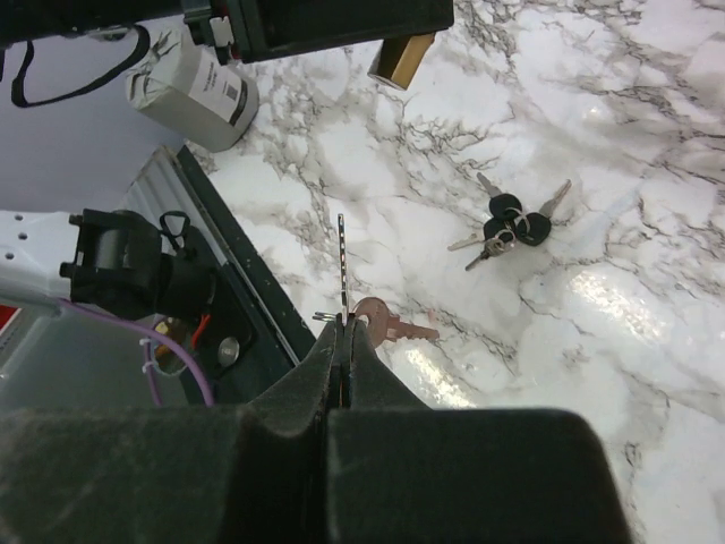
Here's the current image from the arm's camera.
1. Of point (x=198, y=24) and point (x=103, y=45), which lies nearer to the camera?
Options: point (x=198, y=24) | point (x=103, y=45)
point (x=198, y=24)
2. Point (x=628, y=316) and point (x=443, y=311): how much farther off is the second one?
Options: 2.7 inches | 1.8 inches
2.7 inches
3. Could you estimate how far point (x=612, y=234) is from the camera?
Options: 3.1 inches | 1.6 inches | 11.4 inches | 5.9 inches
11.4 inches
4. Estimate how far point (x=628, y=316) lies from point (x=619, y=82) in the physical scene.
Options: 3.3 inches | 0.8 inches | 6.7 inches | 1.6 inches
6.7 inches
5. Compare the depth of point (x=199, y=79) and point (x=619, y=82). Which is farther?
Options: point (x=199, y=79) | point (x=619, y=82)
point (x=199, y=79)
